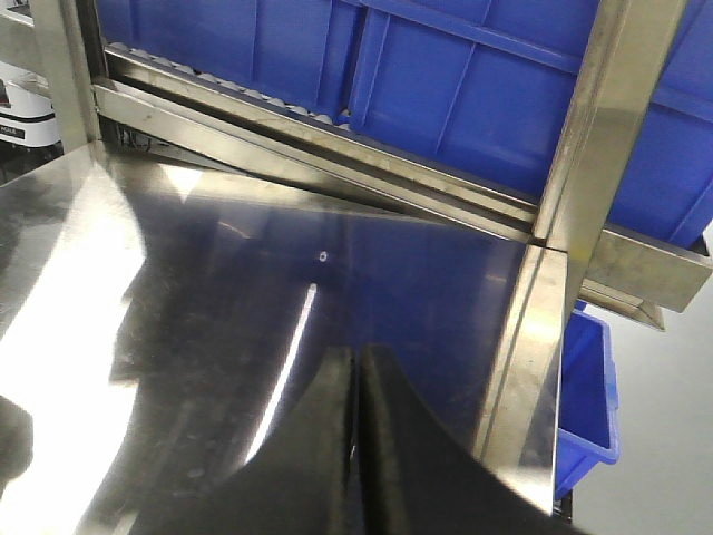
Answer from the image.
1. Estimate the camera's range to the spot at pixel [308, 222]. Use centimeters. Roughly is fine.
61 centimeters
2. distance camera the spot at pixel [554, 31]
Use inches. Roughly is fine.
23 inches
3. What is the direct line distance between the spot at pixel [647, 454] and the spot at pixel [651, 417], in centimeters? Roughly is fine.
11 centimeters
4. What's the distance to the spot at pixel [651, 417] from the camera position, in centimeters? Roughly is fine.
144 centimeters
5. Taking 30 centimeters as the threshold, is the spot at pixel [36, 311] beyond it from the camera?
yes
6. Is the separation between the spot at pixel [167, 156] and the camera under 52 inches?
yes
